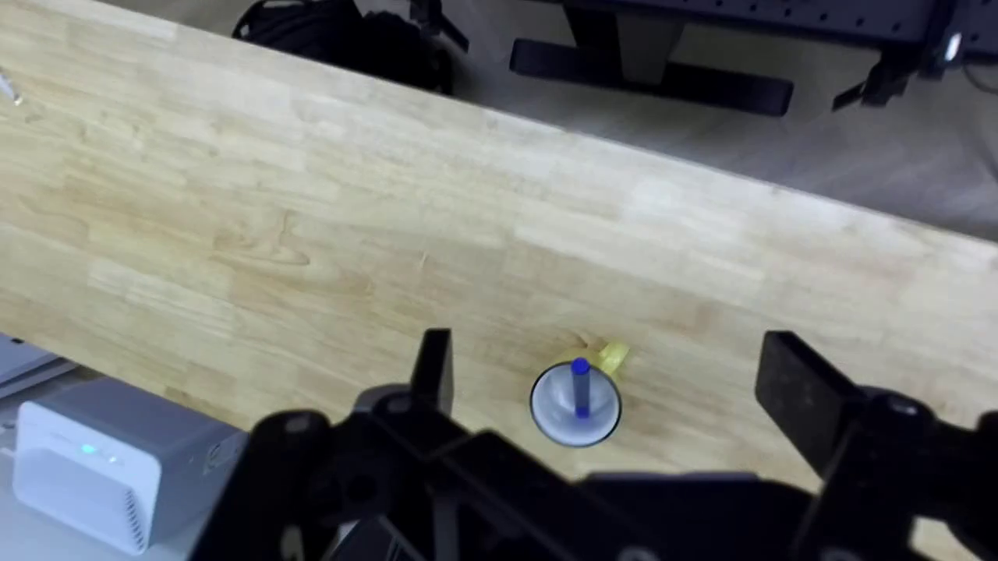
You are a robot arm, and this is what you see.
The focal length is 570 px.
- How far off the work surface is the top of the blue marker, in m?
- Measured up from the work surface, the highest point of the blue marker is at 0.114 m.
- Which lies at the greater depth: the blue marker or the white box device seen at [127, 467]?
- Of the blue marker and the white box device seen at [127, 467], the more remote from the camera is the white box device.
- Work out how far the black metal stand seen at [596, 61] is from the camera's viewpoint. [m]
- The distance between the lens and the black metal stand seen at [596, 61] is 1.350 m.
